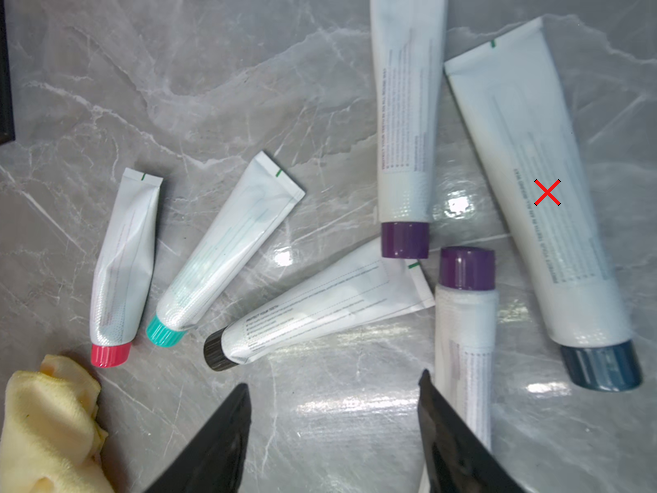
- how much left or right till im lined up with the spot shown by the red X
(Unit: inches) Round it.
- 4 inches to the right
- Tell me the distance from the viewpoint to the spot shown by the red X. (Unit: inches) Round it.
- 5 inches
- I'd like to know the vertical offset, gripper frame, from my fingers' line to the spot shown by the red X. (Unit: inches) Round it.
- 2 inches up
